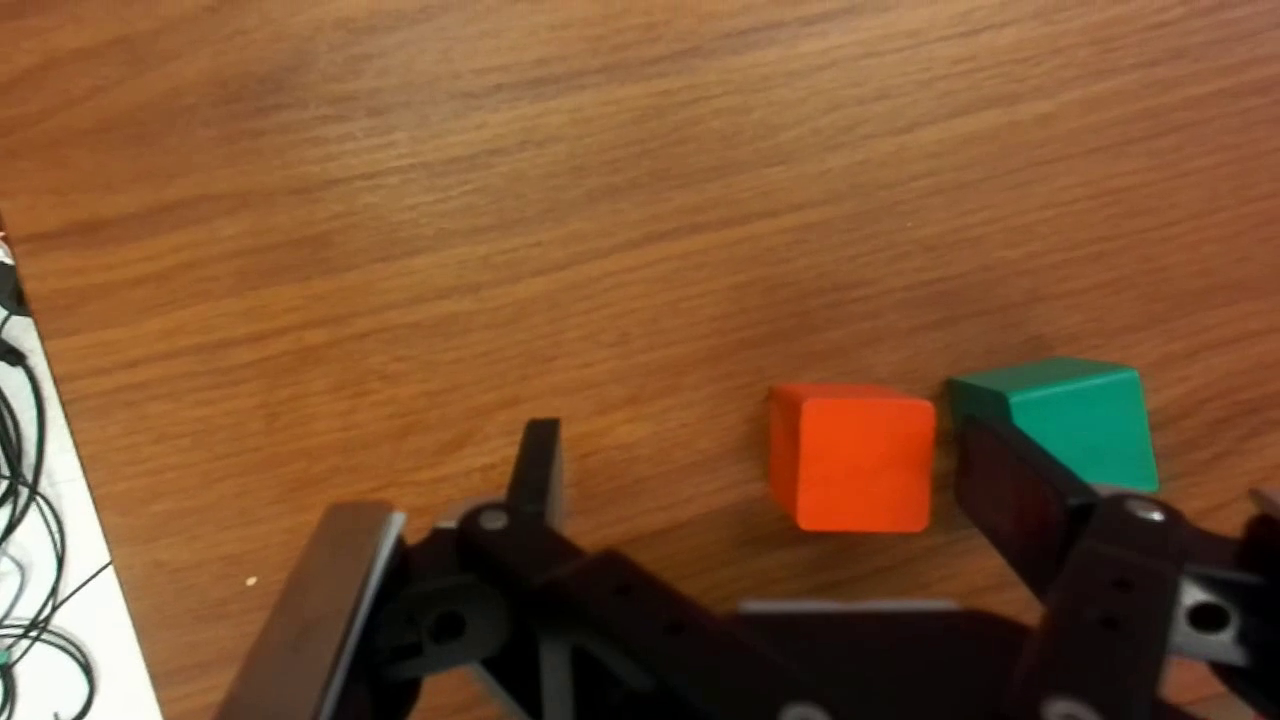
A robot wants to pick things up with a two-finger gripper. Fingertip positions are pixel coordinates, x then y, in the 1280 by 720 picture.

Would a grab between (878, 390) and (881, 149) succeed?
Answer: No

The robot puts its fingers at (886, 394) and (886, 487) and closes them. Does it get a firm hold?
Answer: No

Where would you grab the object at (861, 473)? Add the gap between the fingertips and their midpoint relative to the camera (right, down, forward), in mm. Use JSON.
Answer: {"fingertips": [[815, 541], [847, 341]], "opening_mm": 51, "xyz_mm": [47, 20, 182]}

